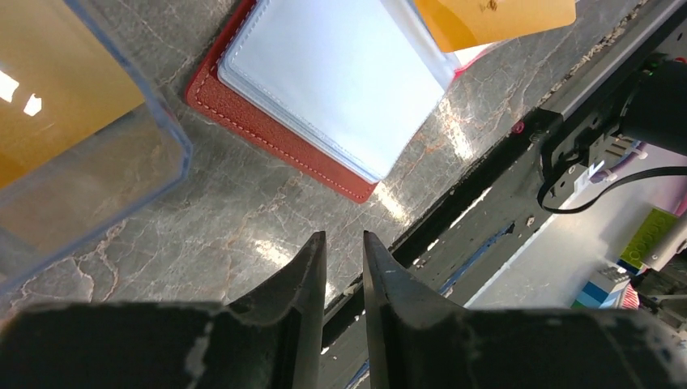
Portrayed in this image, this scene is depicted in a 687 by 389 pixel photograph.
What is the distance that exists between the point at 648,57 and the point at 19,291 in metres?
0.406

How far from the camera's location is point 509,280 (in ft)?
1.204

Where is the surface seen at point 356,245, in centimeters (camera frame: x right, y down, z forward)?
(0.5, 2.9, 21.2)

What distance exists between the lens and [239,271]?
0.572 feet

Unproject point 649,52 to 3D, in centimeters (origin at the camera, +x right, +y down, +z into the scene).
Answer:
(23.3, -11.2, 27.0)

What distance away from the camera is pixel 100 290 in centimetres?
14.1

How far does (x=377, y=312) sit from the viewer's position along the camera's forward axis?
0.243 feet

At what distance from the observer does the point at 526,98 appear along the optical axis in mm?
230

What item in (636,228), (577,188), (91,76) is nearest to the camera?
(91,76)

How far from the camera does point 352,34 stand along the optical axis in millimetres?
133

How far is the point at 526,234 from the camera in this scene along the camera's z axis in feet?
1.067

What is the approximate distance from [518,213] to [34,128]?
30.8 centimetres

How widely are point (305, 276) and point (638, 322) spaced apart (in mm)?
73

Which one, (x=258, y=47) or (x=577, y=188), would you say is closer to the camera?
(x=258, y=47)

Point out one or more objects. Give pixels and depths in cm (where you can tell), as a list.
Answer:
- held card (494, 16): 13.6 cm
- clear tray (166, 146)
- holder (267, 130): 14.0 cm

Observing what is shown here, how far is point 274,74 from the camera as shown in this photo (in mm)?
125

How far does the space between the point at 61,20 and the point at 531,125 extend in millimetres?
274

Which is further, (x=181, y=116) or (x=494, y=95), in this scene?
(x=494, y=95)
